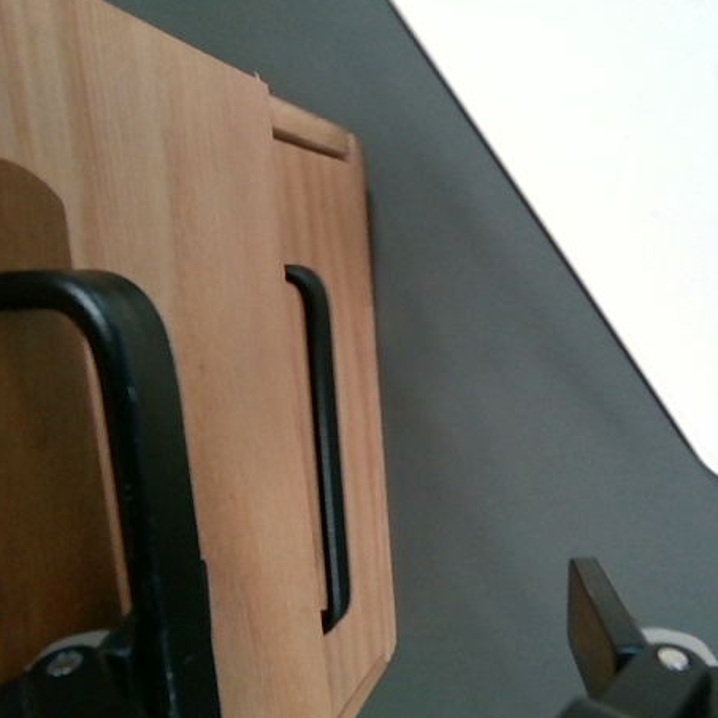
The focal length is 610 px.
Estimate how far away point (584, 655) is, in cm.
12.2
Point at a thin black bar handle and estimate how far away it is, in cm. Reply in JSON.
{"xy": [303, 279], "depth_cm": 25.9}
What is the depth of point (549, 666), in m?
0.385
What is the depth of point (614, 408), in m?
0.349
